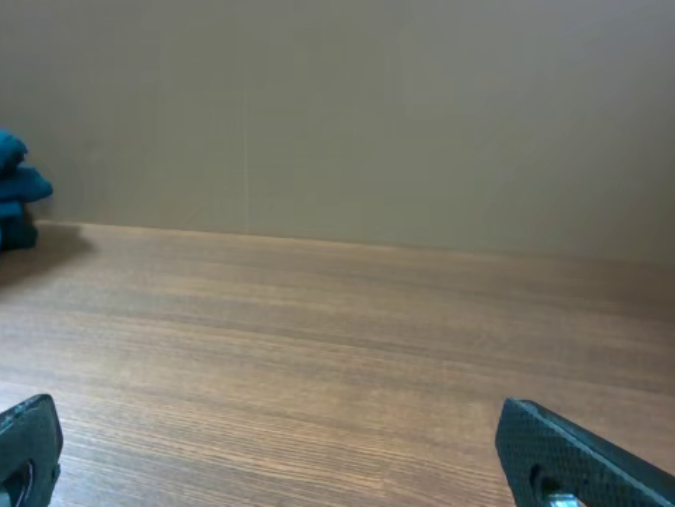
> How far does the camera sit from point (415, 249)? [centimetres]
61.4 cm
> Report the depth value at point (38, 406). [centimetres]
8.1 cm
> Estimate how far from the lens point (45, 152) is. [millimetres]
631 mm
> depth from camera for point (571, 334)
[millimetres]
454 mm
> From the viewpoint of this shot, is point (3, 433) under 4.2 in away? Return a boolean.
true
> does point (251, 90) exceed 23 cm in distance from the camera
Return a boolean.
true
